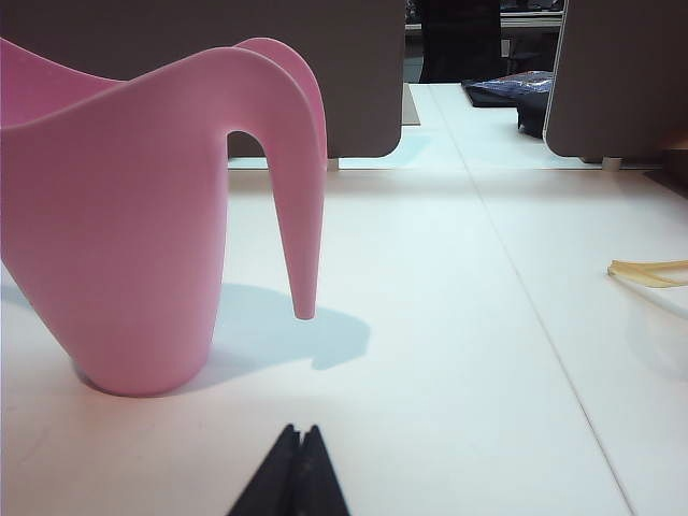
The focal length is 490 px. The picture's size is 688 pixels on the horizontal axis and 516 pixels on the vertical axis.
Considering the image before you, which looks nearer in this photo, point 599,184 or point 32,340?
point 32,340

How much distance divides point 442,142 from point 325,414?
0.641 meters

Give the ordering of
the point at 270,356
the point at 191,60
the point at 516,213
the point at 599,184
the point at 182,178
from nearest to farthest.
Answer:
the point at 191,60, the point at 182,178, the point at 270,356, the point at 516,213, the point at 599,184

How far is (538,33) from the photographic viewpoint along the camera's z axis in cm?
327.9

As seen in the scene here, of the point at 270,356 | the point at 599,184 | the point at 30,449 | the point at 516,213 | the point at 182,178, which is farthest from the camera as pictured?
the point at 599,184

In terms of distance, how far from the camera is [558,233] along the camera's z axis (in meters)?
0.531

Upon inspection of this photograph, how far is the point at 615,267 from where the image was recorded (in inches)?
17.63

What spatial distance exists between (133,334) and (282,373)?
4.00 inches

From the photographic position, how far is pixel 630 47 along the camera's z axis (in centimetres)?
60.6

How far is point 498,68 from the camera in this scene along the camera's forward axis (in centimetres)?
258.3

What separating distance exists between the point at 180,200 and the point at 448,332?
0.225 metres

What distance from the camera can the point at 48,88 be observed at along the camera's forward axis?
0.301m

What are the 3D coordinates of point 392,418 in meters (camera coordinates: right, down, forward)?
(0.027, 0.101, 0.306)

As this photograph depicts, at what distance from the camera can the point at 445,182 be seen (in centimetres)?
67.6

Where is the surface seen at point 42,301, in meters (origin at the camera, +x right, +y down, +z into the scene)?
(-0.175, 0.026, 0.280)

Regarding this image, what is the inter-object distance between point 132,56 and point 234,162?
194 mm

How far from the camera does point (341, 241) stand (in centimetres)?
52.3

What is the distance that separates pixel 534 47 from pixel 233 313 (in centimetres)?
353.4

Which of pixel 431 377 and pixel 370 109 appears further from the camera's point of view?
pixel 370 109

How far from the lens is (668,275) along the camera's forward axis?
0.447 metres

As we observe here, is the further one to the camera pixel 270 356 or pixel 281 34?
pixel 281 34

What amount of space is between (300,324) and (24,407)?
0.632 feet

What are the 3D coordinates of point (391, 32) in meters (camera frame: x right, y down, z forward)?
(0.053, -0.283, 0.620)
